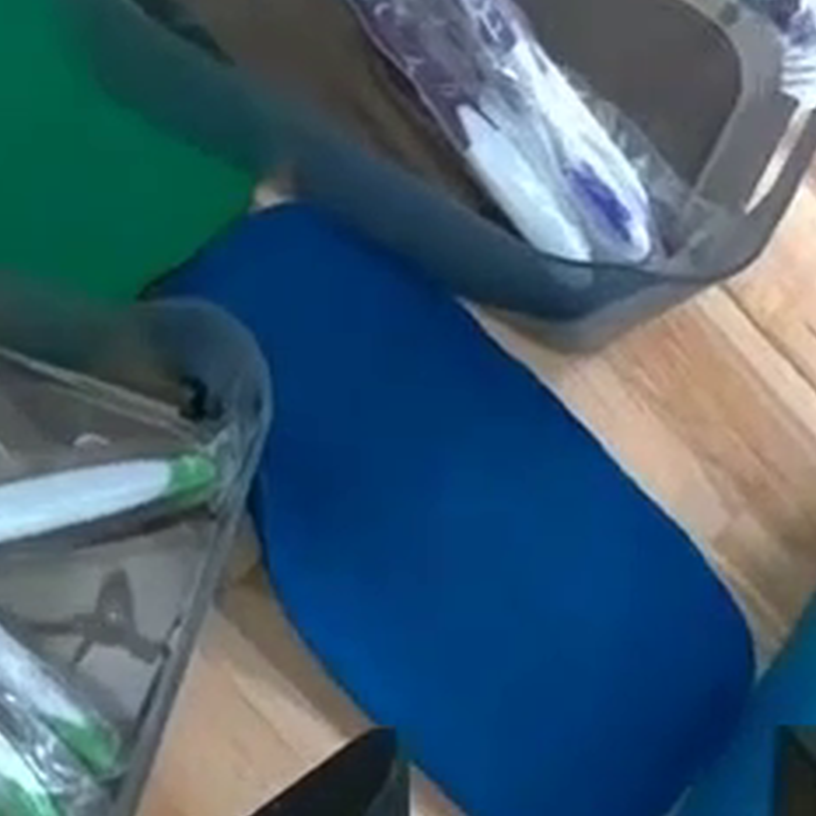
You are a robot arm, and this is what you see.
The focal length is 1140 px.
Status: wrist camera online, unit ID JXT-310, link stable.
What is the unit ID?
JXT-310
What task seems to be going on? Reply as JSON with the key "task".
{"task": "sorting wrapped items into bins"}
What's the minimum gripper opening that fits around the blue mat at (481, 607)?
approx. 101mm
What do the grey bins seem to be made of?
Translucent plastic
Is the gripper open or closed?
The gripper looks open.
